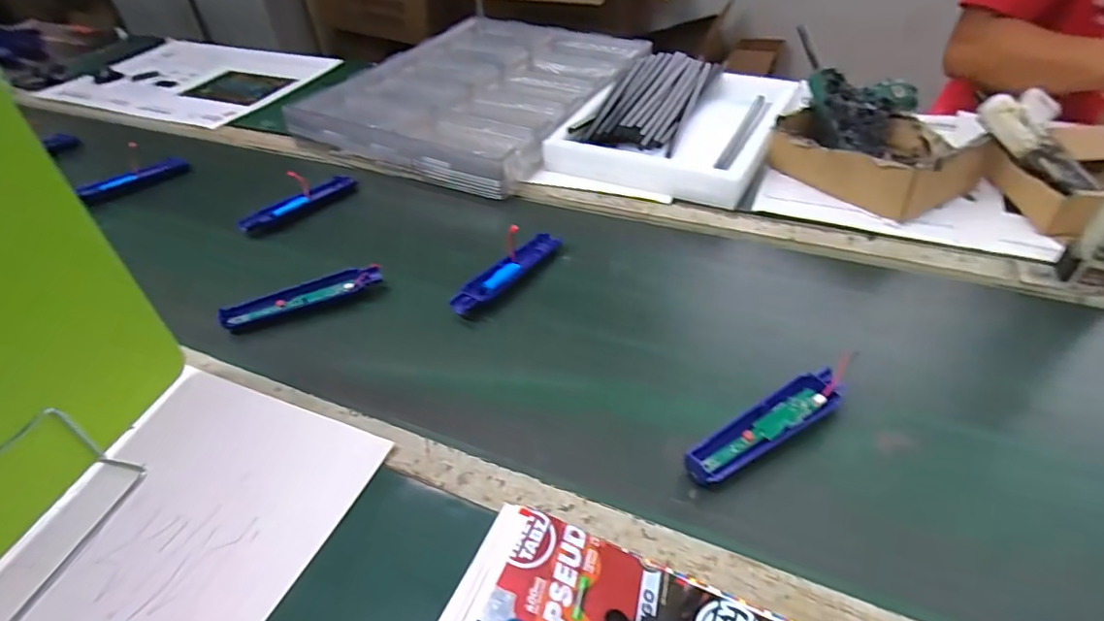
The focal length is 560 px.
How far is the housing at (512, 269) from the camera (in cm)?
65.7
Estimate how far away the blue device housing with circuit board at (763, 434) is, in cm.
47.4
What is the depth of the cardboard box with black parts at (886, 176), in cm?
74.9
